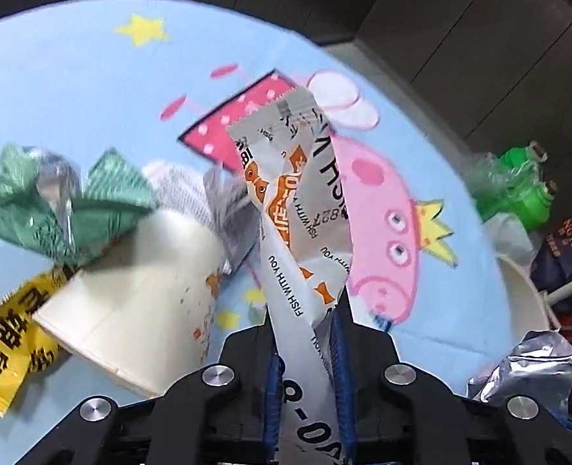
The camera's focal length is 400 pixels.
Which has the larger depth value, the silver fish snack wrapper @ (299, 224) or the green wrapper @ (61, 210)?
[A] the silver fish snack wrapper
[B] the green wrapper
B

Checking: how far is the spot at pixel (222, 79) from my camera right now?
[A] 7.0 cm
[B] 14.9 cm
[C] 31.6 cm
C

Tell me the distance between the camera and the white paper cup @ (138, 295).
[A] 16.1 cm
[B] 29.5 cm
A

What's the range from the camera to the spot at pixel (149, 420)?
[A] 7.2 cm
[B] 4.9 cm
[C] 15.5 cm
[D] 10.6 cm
A

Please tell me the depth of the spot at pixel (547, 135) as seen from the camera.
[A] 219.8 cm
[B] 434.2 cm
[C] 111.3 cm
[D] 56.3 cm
C

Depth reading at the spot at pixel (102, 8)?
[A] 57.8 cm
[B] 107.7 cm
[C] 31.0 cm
C

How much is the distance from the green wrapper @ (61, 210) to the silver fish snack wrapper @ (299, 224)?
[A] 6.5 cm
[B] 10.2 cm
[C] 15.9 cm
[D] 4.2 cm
B

